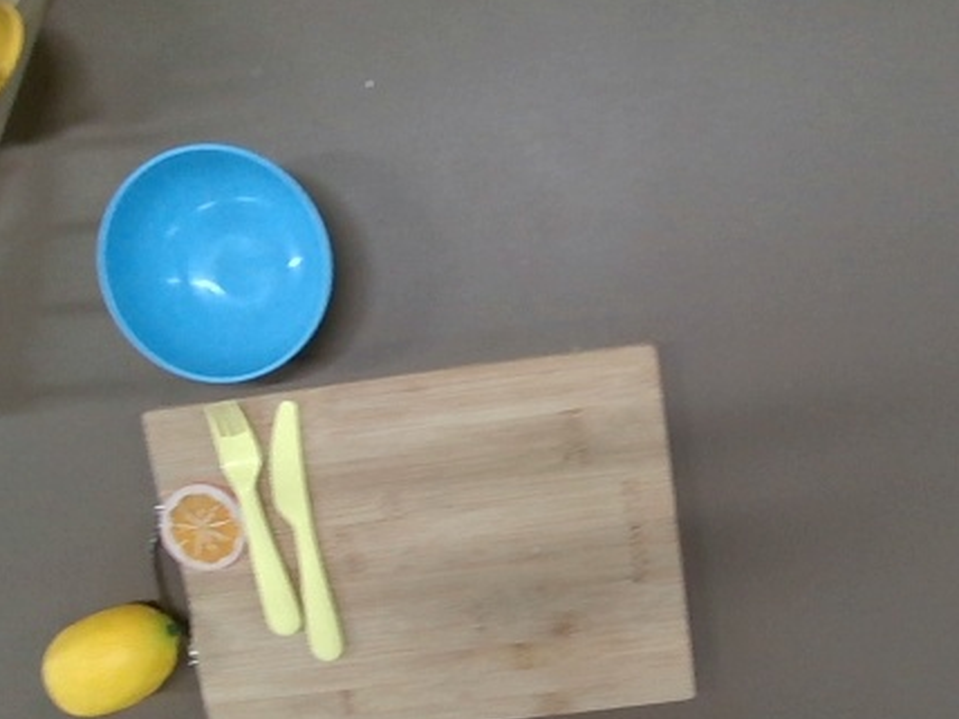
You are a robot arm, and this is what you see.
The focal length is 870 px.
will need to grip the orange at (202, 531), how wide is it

about 0.054 m

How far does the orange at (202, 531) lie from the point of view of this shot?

about 0.564 m

